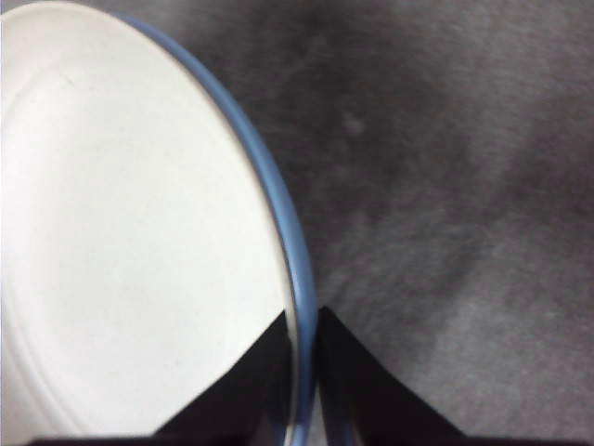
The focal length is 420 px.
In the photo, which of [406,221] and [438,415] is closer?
[438,415]

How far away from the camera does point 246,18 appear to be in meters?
0.208

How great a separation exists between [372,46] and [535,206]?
9.3cm

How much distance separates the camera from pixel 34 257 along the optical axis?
7.69 inches

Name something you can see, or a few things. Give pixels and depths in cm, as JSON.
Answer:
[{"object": "blue plate", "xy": [300, 278], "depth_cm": 10.2}, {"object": "white plate", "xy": [129, 242], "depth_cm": 16.8}]

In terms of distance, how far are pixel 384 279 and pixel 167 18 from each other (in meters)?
0.184

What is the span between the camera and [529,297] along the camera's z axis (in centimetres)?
15.6

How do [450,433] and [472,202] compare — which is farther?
[472,202]

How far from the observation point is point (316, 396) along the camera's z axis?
0.464 ft

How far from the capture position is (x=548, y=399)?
0.154m

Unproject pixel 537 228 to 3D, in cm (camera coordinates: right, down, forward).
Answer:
(8.6, 0.2, 15.5)

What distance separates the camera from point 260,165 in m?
0.106

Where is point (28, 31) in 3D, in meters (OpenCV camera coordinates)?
(-0.097, -0.067, 0.147)

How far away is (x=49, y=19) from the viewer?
0.139 meters

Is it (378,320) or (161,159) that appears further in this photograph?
(378,320)

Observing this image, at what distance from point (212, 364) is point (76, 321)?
0.248 feet

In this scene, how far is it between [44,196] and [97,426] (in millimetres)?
104

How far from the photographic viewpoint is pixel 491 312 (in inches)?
6.40
